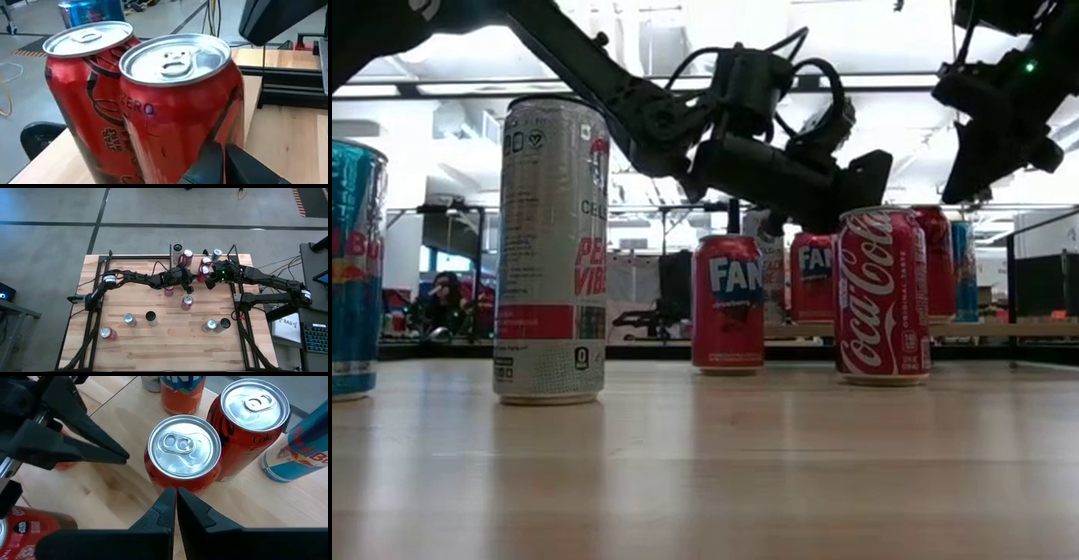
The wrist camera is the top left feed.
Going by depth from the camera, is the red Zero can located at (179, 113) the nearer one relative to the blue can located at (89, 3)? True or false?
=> True
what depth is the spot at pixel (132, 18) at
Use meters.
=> It's roughly 3.751 meters from the lens.
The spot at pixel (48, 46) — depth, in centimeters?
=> The depth is 17.6 centimeters.
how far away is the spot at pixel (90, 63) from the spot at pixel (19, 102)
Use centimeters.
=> They're about 237.5 centimeters apart.
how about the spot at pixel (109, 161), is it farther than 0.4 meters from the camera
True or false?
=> False
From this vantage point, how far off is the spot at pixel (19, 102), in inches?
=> I'd estimate 89.5 inches.
